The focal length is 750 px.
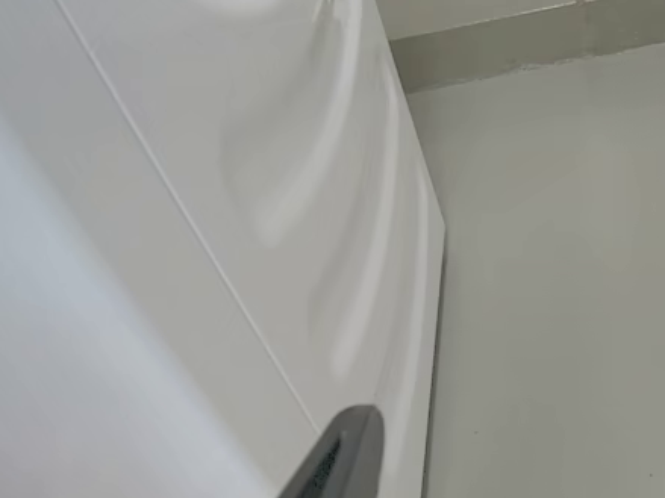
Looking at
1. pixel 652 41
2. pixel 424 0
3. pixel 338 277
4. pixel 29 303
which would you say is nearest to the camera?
pixel 29 303

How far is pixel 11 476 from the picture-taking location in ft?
1.07

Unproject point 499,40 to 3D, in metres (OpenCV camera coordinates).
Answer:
(0.207, -0.259, 0.920)

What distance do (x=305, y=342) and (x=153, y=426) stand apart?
91 mm

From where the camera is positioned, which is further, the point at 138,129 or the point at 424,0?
the point at 424,0

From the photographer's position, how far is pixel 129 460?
30.8cm

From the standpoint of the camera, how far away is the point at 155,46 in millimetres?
284

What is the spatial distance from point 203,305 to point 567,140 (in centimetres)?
58.9

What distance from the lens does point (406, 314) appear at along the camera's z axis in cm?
53.4

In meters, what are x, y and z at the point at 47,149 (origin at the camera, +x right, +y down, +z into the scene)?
(-0.075, -0.026, 0.227)

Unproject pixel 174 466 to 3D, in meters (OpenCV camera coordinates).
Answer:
(-0.060, 0.086, 0.305)

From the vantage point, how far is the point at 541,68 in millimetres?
917

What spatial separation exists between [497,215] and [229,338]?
1.548 feet

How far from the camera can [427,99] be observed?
3.134 feet

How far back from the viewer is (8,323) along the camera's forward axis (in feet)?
0.86

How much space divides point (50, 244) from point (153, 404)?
74mm

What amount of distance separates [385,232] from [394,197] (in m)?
0.05

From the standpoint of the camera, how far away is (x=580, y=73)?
87.7cm

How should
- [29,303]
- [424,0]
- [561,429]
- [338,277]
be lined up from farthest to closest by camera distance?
[424,0] → [561,429] → [338,277] → [29,303]

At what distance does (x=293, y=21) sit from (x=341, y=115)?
0.216ft

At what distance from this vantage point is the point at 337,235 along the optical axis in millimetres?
425

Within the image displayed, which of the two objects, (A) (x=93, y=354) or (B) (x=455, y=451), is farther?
(B) (x=455, y=451)

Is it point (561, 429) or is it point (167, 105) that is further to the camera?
point (561, 429)
